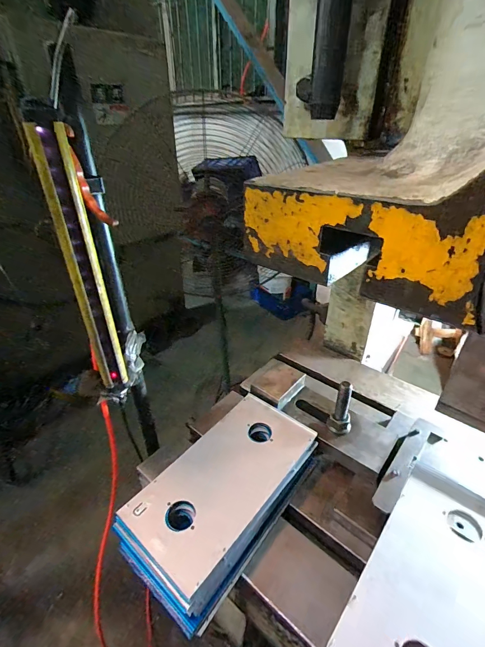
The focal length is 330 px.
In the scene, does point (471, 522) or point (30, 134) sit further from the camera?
point (471, 522)

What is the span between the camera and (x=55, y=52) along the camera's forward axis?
14.39 inches

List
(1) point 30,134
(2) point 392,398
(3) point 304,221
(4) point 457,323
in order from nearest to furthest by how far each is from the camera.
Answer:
(4) point 457,323, (3) point 304,221, (1) point 30,134, (2) point 392,398

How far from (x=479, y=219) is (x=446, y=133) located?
0.251 feet

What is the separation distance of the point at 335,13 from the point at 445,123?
0.233 meters

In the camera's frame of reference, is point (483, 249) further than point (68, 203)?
No

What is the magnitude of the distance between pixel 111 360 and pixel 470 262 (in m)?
0.449

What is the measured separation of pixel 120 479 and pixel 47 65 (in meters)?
0.725

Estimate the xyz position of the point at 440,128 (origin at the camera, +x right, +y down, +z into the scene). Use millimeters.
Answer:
(122, -120, 202)

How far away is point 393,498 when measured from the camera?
0.452 meters

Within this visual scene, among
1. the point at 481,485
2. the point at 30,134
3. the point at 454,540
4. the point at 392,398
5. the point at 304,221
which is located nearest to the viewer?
the point at 304,221

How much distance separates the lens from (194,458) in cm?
50.8

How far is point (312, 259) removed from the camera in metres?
0.231

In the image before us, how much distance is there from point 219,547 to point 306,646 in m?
0.153

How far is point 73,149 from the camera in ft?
1.229

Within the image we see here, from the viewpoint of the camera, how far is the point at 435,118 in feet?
0.671

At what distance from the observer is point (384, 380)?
72.7 centimetres

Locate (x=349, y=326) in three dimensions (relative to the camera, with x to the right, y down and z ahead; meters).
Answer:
(0.254, 0.007, 0.782)

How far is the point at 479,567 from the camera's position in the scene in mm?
386

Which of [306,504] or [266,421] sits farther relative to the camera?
[266,421]

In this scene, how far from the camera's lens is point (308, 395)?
2.060 feet

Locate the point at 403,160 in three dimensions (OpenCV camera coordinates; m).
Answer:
(0.111, -0.112, 0.226)

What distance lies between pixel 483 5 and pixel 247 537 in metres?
0.533
